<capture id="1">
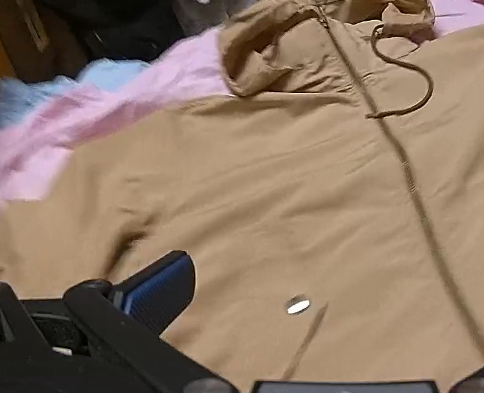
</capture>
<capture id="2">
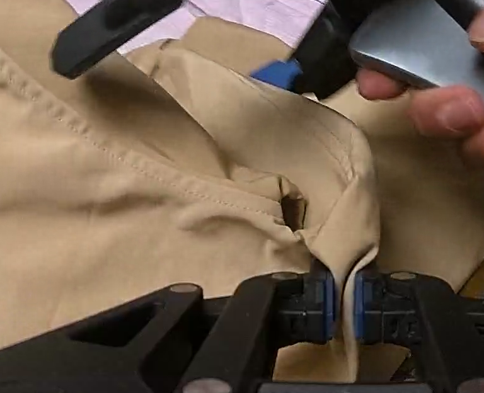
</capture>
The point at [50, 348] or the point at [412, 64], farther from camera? point at [412, 64]
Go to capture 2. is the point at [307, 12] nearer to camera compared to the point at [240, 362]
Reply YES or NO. NO
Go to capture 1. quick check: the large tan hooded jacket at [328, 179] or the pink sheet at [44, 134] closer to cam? large tan hooded jacket
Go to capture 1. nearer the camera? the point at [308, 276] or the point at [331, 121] point at [308, 276]
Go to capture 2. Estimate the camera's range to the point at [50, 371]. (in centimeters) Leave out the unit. 6.7
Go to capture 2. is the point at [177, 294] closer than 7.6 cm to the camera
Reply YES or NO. NO
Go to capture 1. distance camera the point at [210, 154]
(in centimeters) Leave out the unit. 51.6
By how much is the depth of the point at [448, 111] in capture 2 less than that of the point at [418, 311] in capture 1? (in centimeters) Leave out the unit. 20.5
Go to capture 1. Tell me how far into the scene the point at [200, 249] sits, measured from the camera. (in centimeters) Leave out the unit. 41.1
